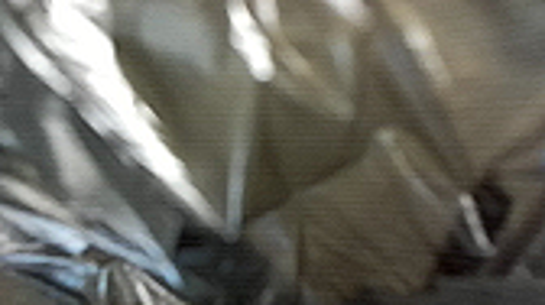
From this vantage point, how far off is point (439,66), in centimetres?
Around 14.8 centimetres.

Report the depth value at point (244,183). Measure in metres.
Around 0.166 metres.

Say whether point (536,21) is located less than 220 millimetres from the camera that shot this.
Yes.

